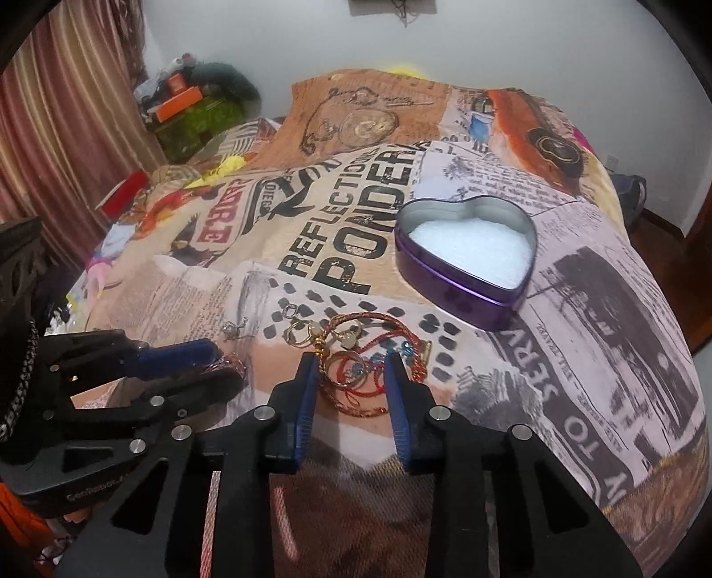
For this image, determine the depth of the purple heart-shaped tin located at (467, 262).
(a) 18.1 inches
(b) 31.3 inches
(c) 10.4 inches
(d) 6.0 inches
Answer: d
Given pixel (167, 413) and the bedspread located at (312, 231), return the one closer to the camera.
(a) pixel (167, 413)
(b) the bedspread located at (312, 231)
Answer: a
Depth ordering question: pixel (577, 240) in front of pixel (548, 178) relative to the camera?
(a) No
(b) Yes
Answer: b
